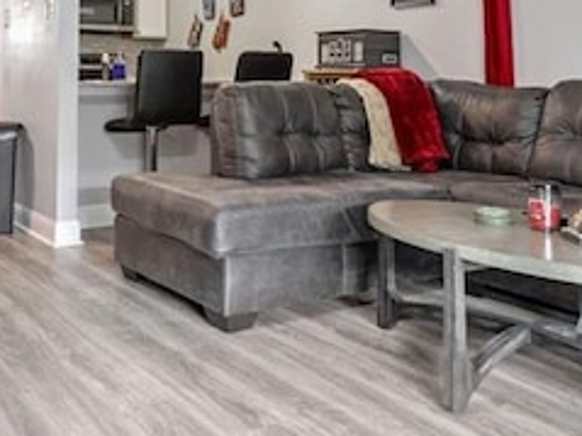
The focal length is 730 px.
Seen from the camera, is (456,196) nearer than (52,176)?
Yes

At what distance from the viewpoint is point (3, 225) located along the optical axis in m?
4.56

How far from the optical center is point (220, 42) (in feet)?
22.7

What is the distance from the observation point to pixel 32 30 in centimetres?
448

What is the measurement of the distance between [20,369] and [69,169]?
196 cm

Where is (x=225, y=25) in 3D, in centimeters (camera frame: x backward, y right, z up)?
(-684, -63, 184)

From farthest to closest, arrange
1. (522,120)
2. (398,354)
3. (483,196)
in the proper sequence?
(522,120) → (483,196) → (398,354)

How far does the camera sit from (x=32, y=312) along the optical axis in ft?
10.3

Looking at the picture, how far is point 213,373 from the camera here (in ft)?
8.70

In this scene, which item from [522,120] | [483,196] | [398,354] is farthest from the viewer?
[522,120]

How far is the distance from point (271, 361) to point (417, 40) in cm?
317

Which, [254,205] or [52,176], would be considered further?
[52,176]

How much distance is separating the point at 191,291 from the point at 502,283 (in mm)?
1448

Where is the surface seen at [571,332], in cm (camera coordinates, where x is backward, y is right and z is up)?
(-283, 92, -36)

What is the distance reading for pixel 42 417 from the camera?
7.29 ft

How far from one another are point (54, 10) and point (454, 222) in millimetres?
2730

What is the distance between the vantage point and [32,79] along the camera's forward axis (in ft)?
14.8

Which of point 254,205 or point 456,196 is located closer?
point 254,205

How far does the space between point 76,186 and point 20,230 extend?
53 cm

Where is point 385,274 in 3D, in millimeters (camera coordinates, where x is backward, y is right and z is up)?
(-3185, 358, -211)

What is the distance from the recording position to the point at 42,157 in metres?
4.43

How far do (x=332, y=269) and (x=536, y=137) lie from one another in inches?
59.6

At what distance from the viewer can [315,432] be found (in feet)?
7.53
